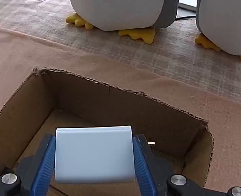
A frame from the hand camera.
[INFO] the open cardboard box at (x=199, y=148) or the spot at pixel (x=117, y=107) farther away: The spot at pixel (x=117, y=107)
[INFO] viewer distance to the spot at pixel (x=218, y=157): 7.8 in
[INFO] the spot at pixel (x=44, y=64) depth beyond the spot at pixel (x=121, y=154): 6.2 in
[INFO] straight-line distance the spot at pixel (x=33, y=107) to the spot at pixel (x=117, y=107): 3.3 in
